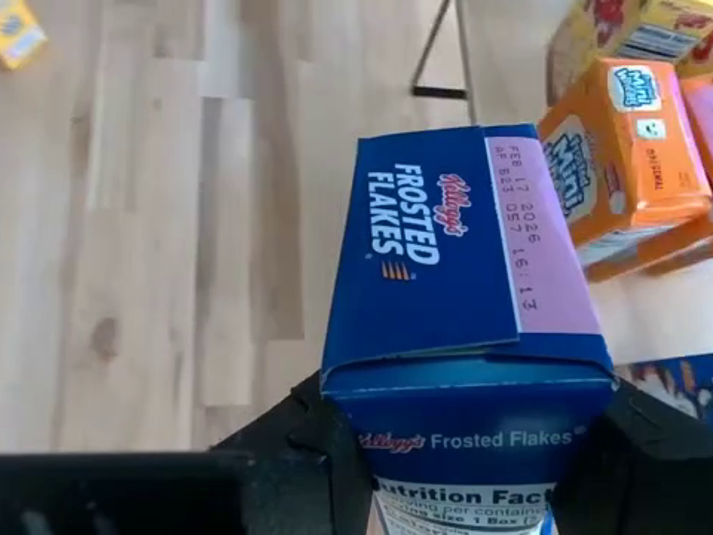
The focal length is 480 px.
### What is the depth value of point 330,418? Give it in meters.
Looks like 0.068 meters.

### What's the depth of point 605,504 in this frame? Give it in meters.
The camera is 0.063 meters from point 605,504.

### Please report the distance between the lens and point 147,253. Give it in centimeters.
It's roughly 42.1 centimeters from the lens.

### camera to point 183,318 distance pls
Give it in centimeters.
It's about 41.0 centimeters away.

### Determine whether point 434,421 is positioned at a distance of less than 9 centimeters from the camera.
Yes

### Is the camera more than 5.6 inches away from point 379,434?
No

